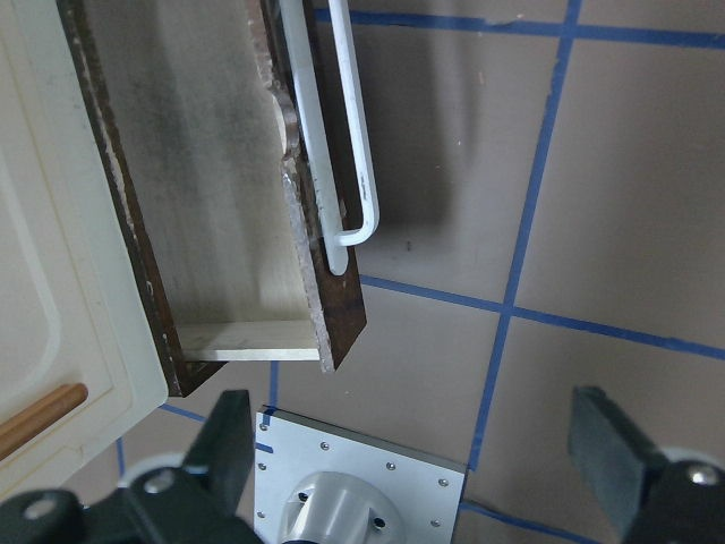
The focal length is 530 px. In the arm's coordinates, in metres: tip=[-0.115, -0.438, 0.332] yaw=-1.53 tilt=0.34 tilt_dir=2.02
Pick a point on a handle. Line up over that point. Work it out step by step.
Handle: pixel (338, 238)
Going straight down, the gripper lands at: (512, 190)
Gap right in the image ≈ -0.092 m
Gap up in the image ≈ -0.003 m
Image right, in the arm's axes = (cos(yaw), sin(yaw)) = (cos(-1.53), sin(-1.53)) = (0.041, -0.999)
Image up, in the arm's axes = (-sin(yaw), cos(yaw)) = (0.999, 0.041)
Move = gap right × image right + gap up × image up = -0.092 × (0.041, -0.999) + (-0.003) × (0.999, 0.041) = (-0.007, 0.092) m
New position = tip + move = (-0.115, -0.438) + (-0.007, 0.092) = (-0.122, -0.346) m
Distance to move = √((-0.007)² + 0.092²) = 0.092 m
Lined up already (within 0.02 m)? 0.092 ≥ 0.02, so no
